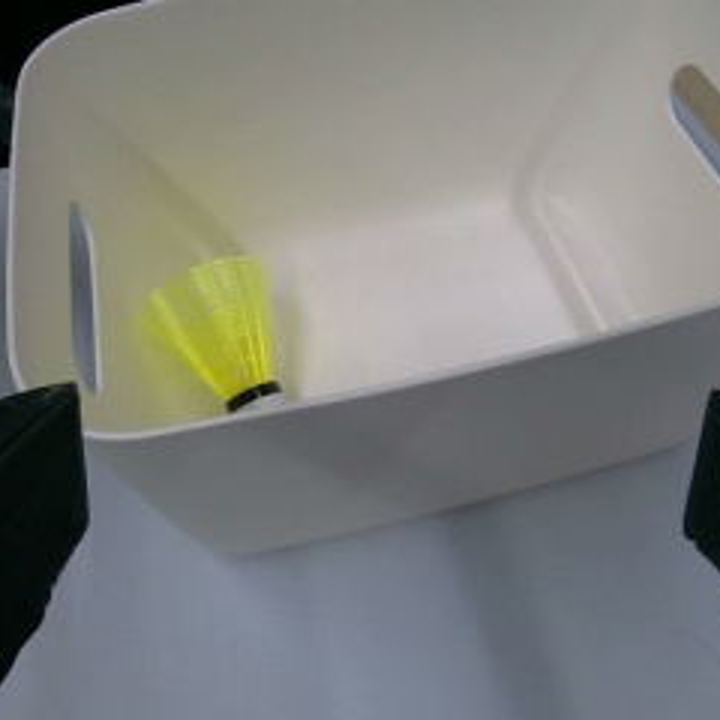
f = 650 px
I'm curious how wide the yellow plastic shuttlecock is. Tell me briefly.
Answer: roughly 4.9 centimetres
